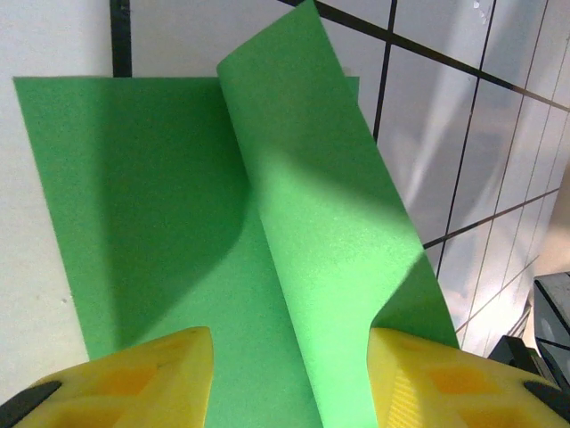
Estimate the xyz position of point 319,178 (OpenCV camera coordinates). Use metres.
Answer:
(0.008, -0.008, 0.077)

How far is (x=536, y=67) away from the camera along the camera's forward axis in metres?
0.27

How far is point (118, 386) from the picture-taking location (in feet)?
0.23

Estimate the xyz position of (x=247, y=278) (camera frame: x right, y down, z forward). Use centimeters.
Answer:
(-1.1, 1.9, 10.9)

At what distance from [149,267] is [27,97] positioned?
4.3 cm

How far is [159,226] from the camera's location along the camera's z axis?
0.09m

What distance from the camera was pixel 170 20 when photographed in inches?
3.05

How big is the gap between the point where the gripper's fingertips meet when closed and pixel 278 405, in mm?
64

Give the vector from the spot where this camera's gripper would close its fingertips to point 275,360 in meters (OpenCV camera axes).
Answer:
(-0.004, 0.021, 0.040)

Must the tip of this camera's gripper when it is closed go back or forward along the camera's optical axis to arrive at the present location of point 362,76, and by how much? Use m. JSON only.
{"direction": "forward", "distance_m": 0.035}

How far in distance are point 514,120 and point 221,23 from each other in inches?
10.49

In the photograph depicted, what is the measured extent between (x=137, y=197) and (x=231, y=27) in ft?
0.16

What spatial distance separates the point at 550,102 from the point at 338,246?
37.0 centimetres

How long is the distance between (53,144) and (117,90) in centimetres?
1.7

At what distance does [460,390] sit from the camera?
0.07 metres

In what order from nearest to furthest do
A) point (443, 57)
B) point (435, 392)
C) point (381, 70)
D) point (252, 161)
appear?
point (435, 392) < point (252, 161) < point (381, 70) < point (443, 57)

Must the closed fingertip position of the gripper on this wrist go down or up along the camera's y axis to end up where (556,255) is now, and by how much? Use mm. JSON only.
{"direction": "down", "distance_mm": 28}

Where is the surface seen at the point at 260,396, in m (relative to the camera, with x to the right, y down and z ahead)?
(-0.009, 0.068, 0.133)

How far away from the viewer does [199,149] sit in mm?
89

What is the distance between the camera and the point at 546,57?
287 millimetres

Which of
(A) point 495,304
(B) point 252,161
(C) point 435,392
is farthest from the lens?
(A) point 495,304

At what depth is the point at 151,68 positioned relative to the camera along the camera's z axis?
3.05 inches

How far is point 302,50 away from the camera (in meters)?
0.07

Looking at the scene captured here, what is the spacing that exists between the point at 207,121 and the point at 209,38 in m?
0.02

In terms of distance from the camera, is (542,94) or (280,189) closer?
(280,189)

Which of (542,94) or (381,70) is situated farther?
(542,94)
